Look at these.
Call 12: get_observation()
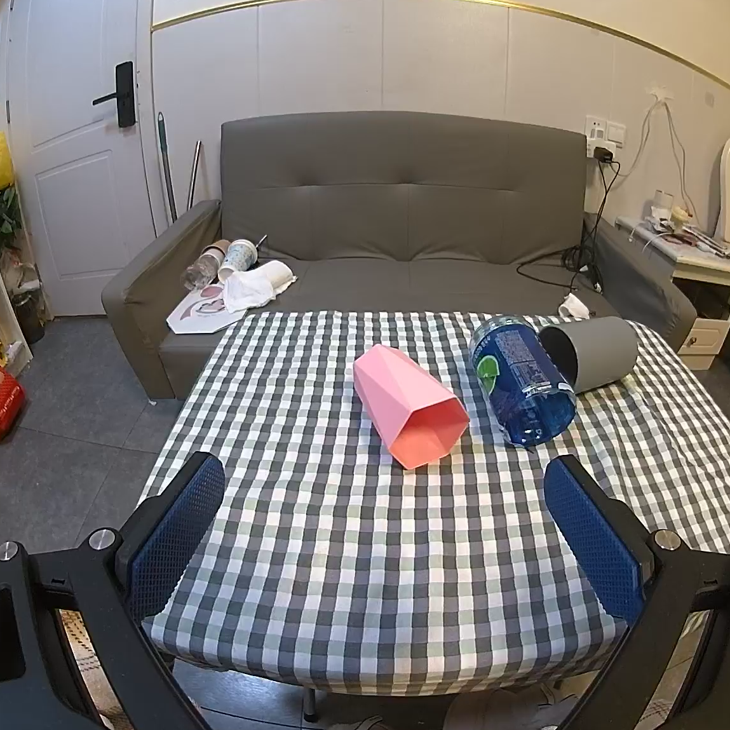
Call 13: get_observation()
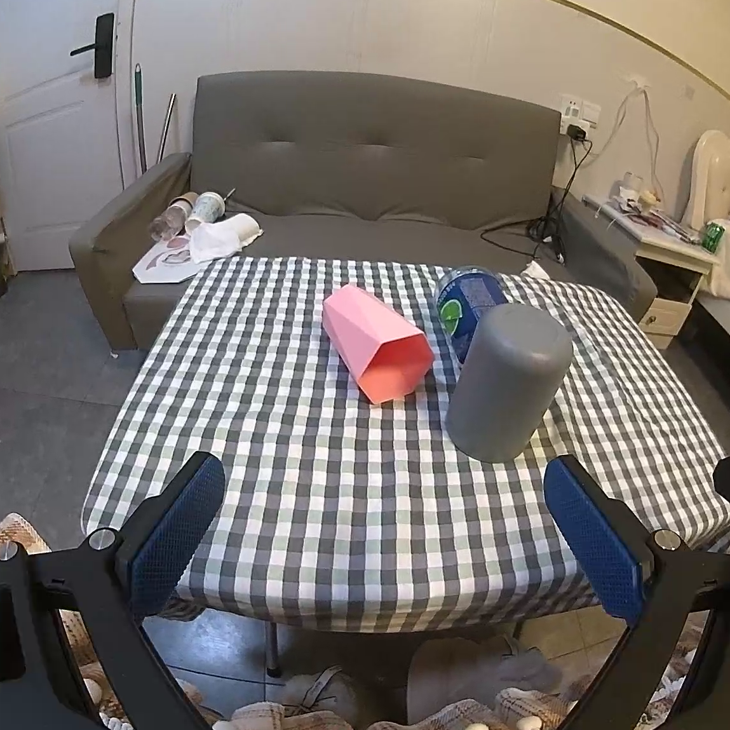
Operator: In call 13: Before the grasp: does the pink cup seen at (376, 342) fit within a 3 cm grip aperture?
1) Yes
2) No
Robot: 2
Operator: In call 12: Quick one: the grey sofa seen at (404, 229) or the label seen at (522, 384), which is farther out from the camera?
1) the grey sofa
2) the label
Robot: 1
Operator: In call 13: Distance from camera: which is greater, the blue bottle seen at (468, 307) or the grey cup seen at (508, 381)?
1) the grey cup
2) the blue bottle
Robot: 2
